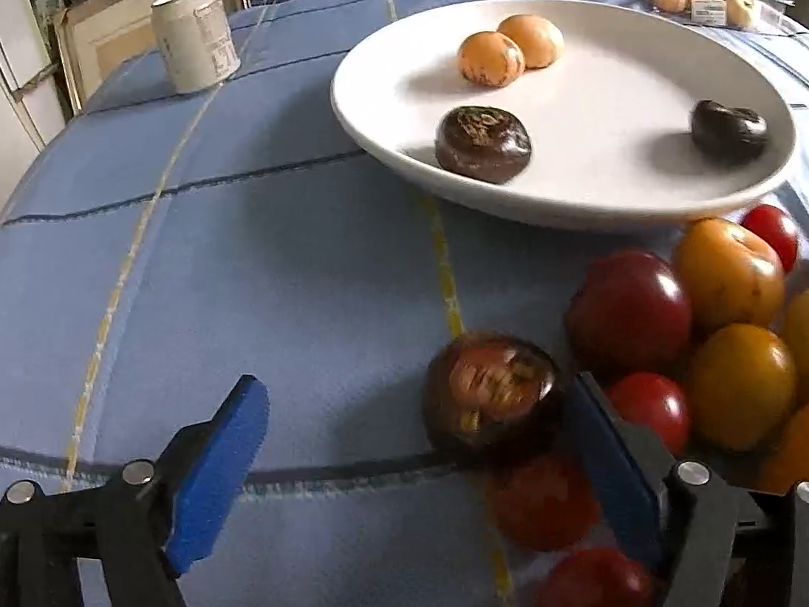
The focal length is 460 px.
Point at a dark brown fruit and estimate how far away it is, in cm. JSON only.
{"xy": [477, 142], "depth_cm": 17.7}
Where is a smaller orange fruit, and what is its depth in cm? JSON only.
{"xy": [739, 385], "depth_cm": 9.4}
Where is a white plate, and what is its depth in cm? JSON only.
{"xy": [617, 158], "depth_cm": 19.8}
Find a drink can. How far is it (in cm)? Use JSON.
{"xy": [190, 21], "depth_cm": 29.2}
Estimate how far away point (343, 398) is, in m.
0.142
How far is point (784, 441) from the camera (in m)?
0.082
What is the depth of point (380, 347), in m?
0.155
